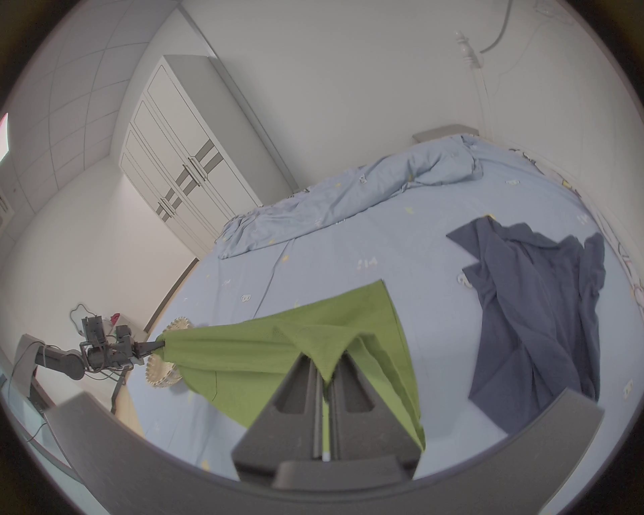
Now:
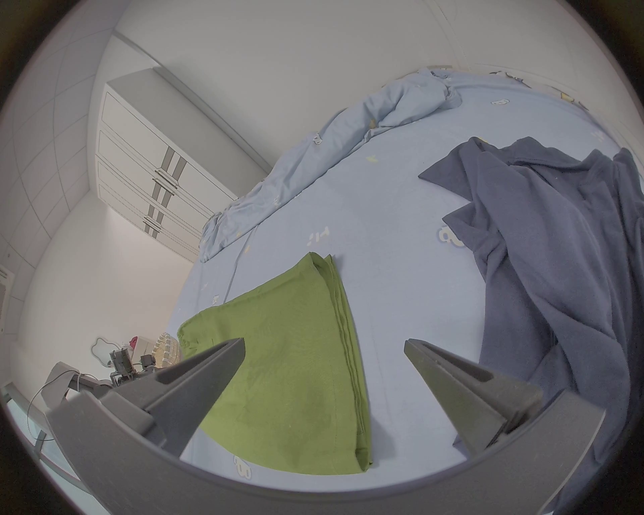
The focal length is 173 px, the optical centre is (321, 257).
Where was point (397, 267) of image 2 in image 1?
[431, 295]
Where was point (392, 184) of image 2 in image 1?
[426, 236]
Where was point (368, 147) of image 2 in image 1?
[405, 197]
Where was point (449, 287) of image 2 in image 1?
[462, 310]
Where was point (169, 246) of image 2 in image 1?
[177, 233]
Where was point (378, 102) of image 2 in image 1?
[419, 162]
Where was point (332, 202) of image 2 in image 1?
[376, 238]
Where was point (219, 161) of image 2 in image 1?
[252, 166]
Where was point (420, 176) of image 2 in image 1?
[447, 235]
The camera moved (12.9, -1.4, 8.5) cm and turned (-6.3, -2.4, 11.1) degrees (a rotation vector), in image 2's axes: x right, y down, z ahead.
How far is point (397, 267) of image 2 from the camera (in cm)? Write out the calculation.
Same point in image 1: (431, 295)
Lens distortion: too large to triangulate
Estimated depth ≈ 19.1 cm
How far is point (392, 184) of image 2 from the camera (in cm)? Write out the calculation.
Same point in image 1: (426, 236)
Lens distortion: too large to triangulate
Estimated depth ≈ 27.2 cm
